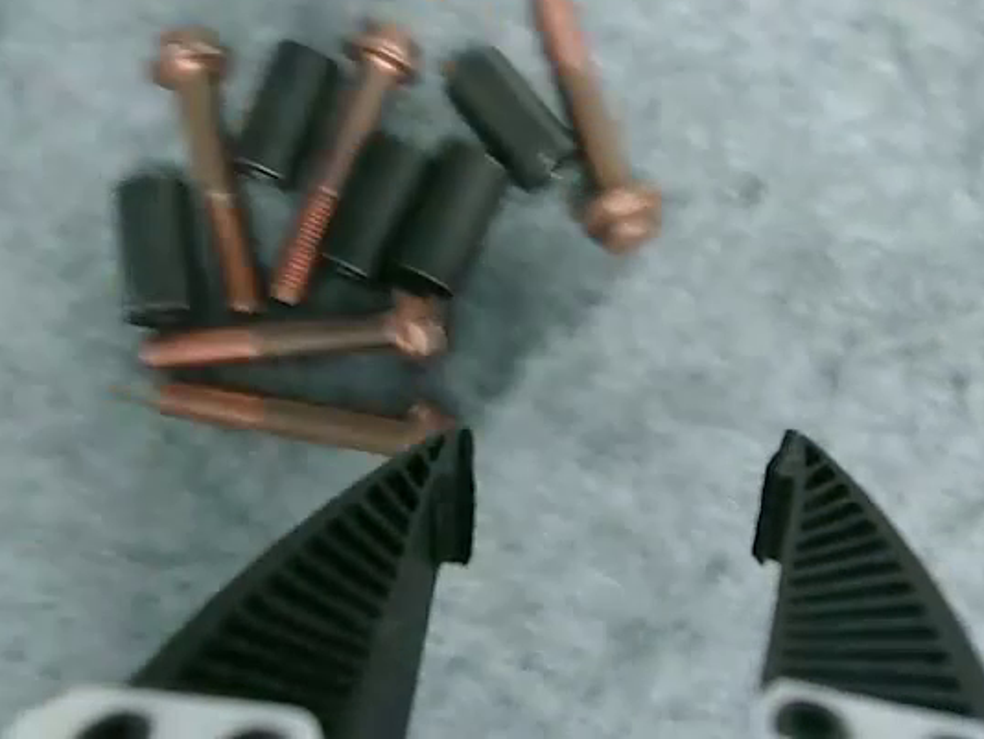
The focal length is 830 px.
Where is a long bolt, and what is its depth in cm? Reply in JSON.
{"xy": [410, 328], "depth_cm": 18.9}
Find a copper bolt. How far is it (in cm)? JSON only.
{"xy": [621, 212], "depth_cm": 19.2}
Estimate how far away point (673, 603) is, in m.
0.185
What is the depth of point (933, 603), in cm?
8.8
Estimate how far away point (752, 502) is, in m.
0.190
